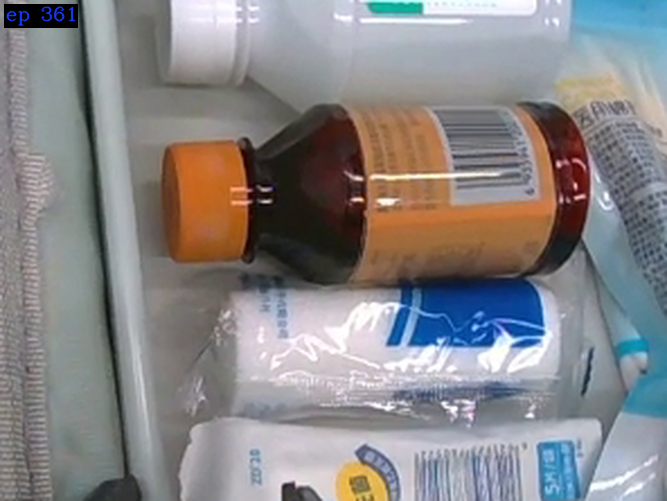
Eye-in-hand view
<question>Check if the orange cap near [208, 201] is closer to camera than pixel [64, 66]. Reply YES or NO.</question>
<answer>NO</answer>
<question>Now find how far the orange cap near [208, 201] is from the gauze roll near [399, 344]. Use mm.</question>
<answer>56</answer>
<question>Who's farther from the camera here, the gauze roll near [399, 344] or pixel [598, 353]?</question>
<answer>pixel [598, 353]</answer>
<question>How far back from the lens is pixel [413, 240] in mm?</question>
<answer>206</answer>
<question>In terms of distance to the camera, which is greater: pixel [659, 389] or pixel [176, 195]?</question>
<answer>pixel [659, 389]</answer>
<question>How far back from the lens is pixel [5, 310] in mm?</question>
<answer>139</answer>
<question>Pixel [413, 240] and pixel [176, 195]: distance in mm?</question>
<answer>55</answer>
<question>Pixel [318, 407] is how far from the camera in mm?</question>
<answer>206</answer>
